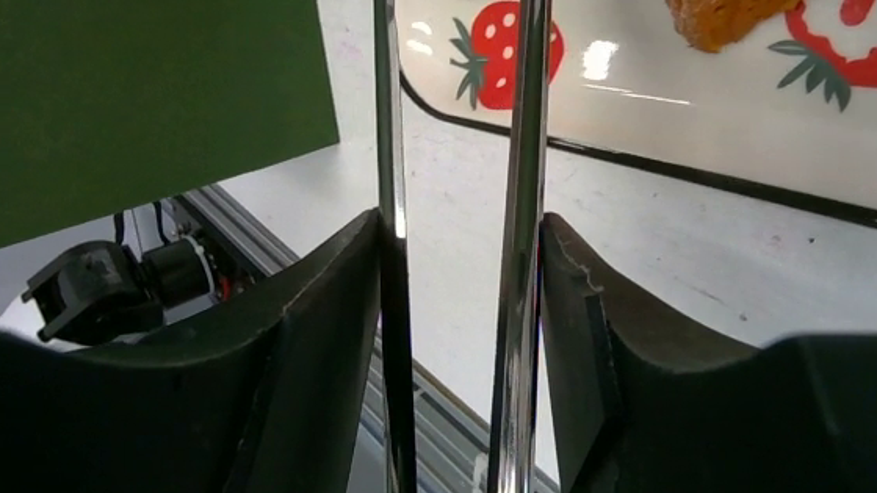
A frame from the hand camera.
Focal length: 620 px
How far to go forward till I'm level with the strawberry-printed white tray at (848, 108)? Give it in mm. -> 37mm
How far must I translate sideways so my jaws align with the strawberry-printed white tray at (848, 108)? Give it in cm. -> right by 10.7cm
